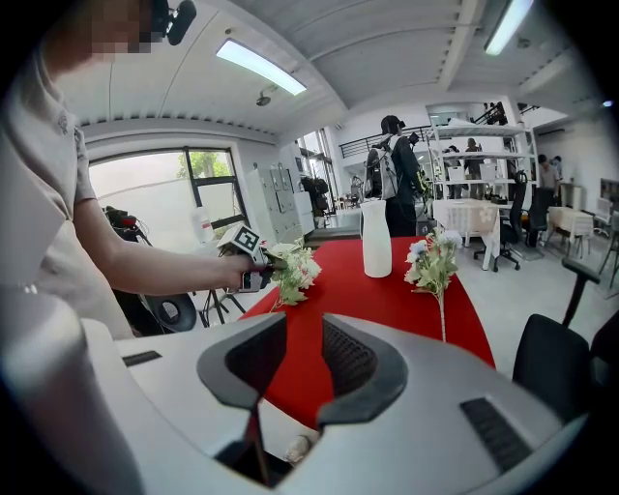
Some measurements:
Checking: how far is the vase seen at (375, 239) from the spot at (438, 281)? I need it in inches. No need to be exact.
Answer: About 8 inches.
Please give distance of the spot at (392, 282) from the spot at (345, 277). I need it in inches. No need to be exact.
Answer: It's about 6 inches.
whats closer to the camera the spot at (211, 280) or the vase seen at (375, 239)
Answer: It's the spot at (211, 280).
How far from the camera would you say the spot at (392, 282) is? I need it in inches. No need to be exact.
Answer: Its depth is about 16 inches.
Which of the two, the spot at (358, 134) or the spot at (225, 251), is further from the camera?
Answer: That's the spot at (358, 134).
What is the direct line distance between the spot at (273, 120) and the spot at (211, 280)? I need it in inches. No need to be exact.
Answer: About 140 inches.
